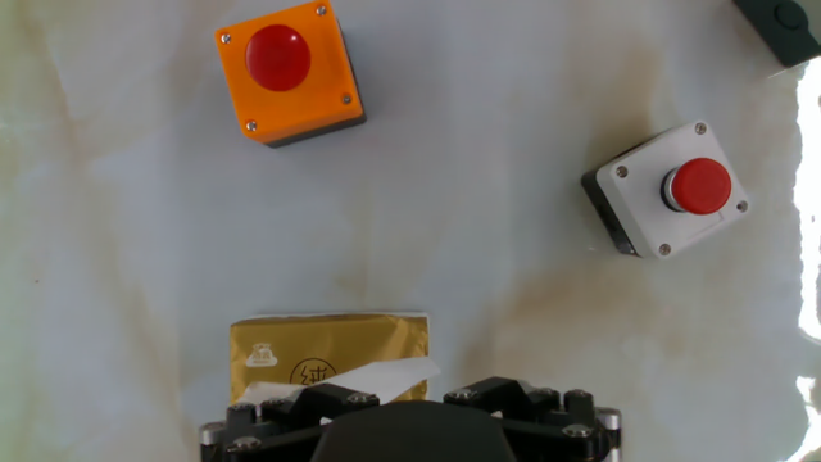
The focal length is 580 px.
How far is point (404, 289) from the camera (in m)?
0.45
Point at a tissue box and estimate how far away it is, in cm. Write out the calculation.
Position in the image: (295, 350)
Endpoints: (231, 363), (426, 317)
Size in pixels = sqrt((426 - 231)^2 + (363 - 317)^2) = 200 px
Real size ≈ 13.7 cm
Distance = focal length * real size / size in pixels = 580 * 13.7 / 200 = 39.7 cm
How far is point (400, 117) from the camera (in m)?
0.45
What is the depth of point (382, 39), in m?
0.45
